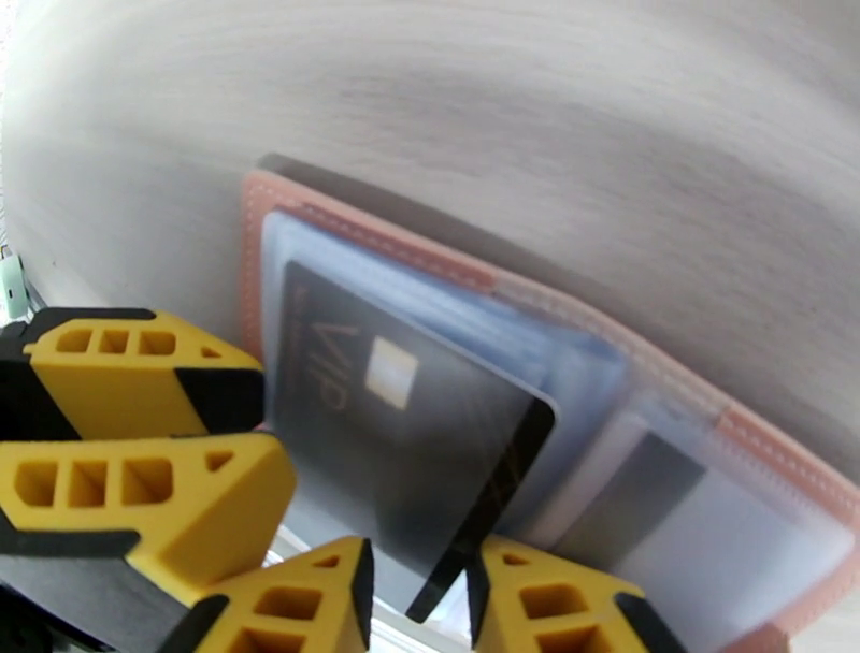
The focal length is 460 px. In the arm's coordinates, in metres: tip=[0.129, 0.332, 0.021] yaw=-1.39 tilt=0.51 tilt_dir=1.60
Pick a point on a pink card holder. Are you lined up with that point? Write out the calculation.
Pink card holder: at (742, 445)
Spot straight below the gripper: (442, 552)
Offset right in the image ≈ 0.053 m
Offset up in the image ≈ 0.038 m
Image right, in the arm's axes = (cos(yaw), sin(yaw)) = (cos(-1.39), sin(-1.39)) = (0.180, -0.984)
Image up, in the arm's axes = (-sin(yaw), cos(yaw)) = (0.984, 0.180)
Move = offset right * image right + offset up * image up = 0.053 * (0.180, -0.984) + 0.038 * (0.984, 0.180) = (0.047, -0.045) m
Goal = tip + move = (0.129, 0.332) + (0.047, -0.045) = (0.176, 0.287) m
Distance to move = sqrt(0.047^2 + (-0.045)^2) = 0.065 m
Lined up (within 0.02 m)? 0.065 >= 0.02, so no
